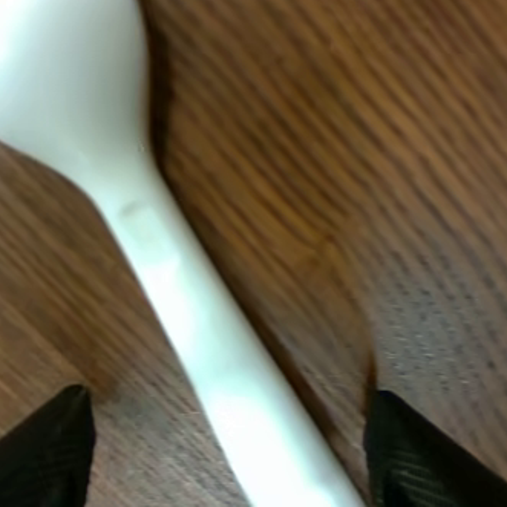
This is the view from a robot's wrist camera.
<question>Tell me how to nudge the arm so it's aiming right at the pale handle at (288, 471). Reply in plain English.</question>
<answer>The planar move that aligns the end effector with the pale handle at (288, 471) is 1.2 cm right and 1.3 cm down.</answer>
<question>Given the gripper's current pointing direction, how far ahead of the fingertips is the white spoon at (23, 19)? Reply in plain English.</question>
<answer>The approach-axis offset between the TCP and the white spoon at (23, 19) is 1.0 cm.</answer>
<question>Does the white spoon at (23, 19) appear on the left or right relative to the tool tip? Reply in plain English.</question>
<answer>In the photo, the white spoon at (23, 19) is found to the left of the gripper.</answer>
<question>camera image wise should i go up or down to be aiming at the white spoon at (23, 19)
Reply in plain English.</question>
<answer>In the camera picture, the jaws need to travel toward the white spoon at (23, 19) by going up.</answer>
